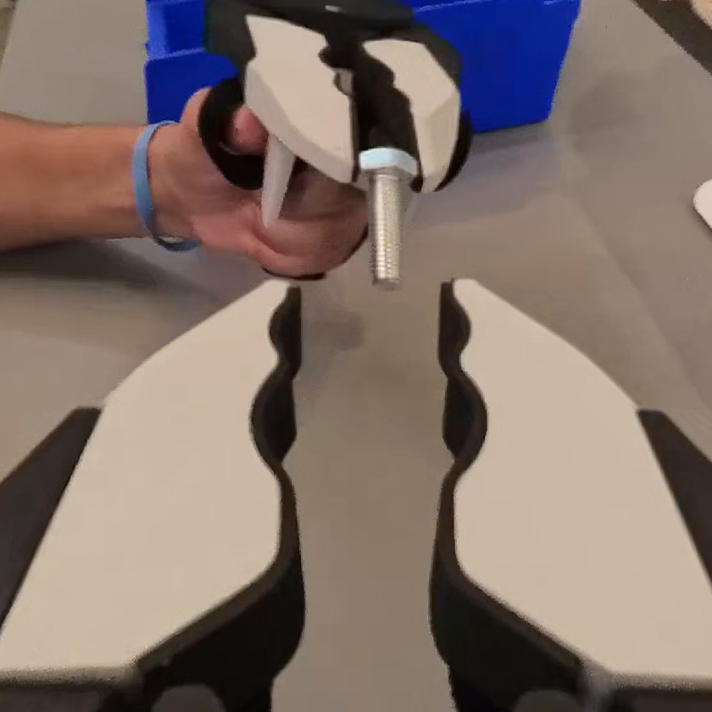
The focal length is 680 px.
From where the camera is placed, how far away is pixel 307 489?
1.082 ft

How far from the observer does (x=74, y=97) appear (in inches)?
22.92

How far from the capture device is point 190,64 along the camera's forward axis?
0.405 metres

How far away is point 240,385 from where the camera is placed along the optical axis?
0.098 metres

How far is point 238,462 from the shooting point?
0.278ft

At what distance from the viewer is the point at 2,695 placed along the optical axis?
62 mm

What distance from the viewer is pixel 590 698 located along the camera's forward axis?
6.3 cm

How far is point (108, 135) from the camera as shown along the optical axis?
0.377m
